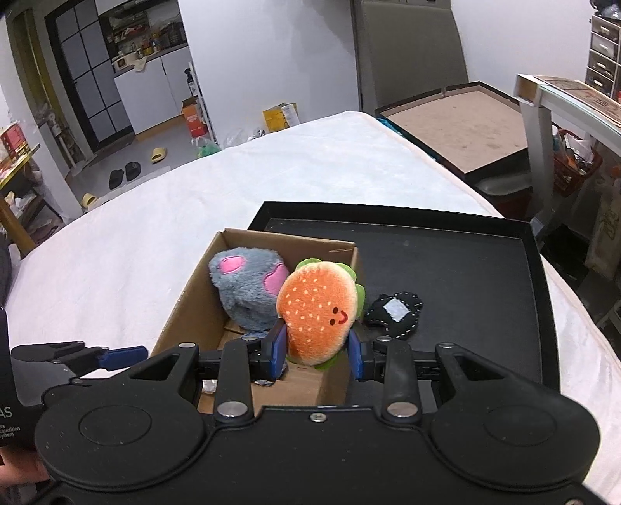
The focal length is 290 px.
What's the camera's distance to the grey plush at (248, 291) (cm)? No need to be exact. Leave out the unit.
Answer: 27
Please estimate how far the burger plush at (318, 313) lies from the cardboard box at (183, 307). Give it in cm. No need to be exact. Leave out the unit.
Answer: 18
Looking at this photo, would you say the cardboard box at (183, 307) is nearer to the camera than the burger plush at (318, 313)? Reply YES or NO.
Answer: NO
Please identify which of point (335, 19) and point (285, 219) is nearest the camera.
Answer: point (285, 219)
Is point (346, 8) more distant from the camera than 93 cm? Reply YES or NO.
Answer: YES
Please tell me the depth of point (196, 42) as seen from the camera. Give it in cm. No need to be exact. Leave out the unit.
Answer: 108
Depth-wise, point (289, 12) or point (355, 386): which comes first?
Answer: point (355, 386)
